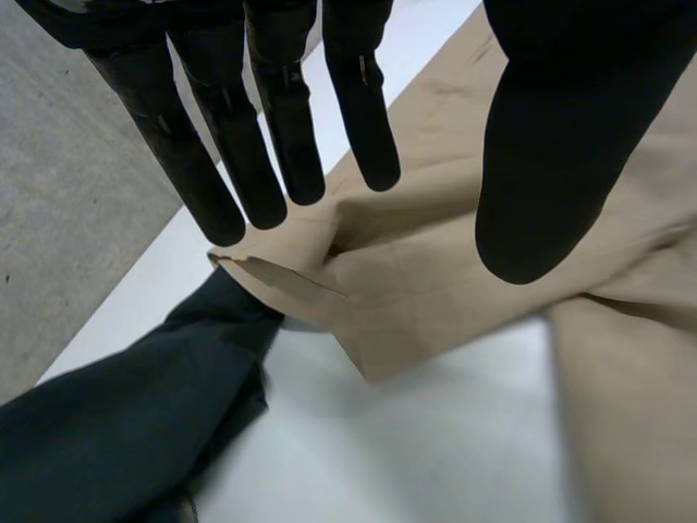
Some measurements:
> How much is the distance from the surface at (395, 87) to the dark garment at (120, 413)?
39.9 centimeters.
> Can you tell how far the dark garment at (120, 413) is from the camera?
25.6 centimeters.
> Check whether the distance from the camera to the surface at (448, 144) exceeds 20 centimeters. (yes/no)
Yes.
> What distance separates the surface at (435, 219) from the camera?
27.6 centimeters.
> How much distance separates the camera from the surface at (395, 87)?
46.4 centimeters.
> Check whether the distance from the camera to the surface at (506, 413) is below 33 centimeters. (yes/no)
Yes.
